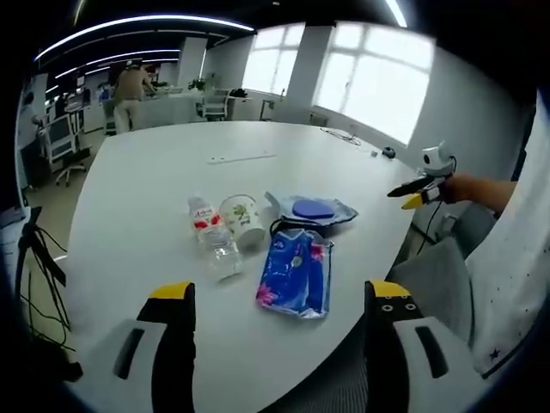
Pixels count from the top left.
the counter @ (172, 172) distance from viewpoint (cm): 46.2
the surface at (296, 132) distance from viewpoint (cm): 124.0
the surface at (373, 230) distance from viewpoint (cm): 45.7
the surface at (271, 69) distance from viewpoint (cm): 318.1
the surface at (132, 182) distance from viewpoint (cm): 38.0
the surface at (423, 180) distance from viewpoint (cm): 35.0
